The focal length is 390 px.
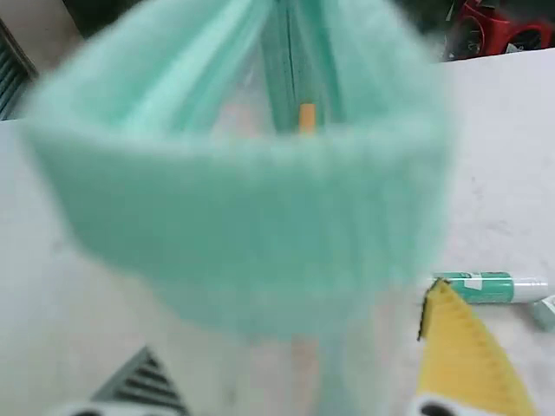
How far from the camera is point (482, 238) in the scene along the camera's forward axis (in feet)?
0.95

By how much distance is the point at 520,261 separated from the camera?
0.897 feet

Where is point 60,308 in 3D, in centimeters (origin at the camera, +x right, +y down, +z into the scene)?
(-14.9, 6.9, 27.1)

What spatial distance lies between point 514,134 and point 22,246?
1.469ft

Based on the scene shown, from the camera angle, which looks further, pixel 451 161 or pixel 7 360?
pixel 451 161

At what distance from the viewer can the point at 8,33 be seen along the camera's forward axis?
0.78 m

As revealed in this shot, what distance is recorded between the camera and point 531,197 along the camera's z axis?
0.32 m

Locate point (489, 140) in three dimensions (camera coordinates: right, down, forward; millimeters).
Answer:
(202, -63, 373)

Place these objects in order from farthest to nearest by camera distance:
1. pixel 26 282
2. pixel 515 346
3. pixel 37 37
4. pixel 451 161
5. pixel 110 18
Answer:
pixel 110 18, pixel 37 37, pixel 451 161, pixel 26 282, pixel 515 346

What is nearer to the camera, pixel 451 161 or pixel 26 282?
pixel 26 282

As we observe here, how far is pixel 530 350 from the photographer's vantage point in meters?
0.23

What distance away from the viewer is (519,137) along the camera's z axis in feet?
1.23

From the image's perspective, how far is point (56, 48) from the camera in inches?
38.23

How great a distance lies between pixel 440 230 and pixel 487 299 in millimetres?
66

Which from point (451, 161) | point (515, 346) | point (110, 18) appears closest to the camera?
point (515, 346)

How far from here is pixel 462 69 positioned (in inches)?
18.75

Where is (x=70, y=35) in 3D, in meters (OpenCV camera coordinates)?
(-0.566, -0.470, 1.075)

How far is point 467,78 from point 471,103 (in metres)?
0.06

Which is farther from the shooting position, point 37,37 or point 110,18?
point 110,18

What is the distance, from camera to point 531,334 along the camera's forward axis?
235mm

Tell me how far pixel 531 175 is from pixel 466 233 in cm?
9.8

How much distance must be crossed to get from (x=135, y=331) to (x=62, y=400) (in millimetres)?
54
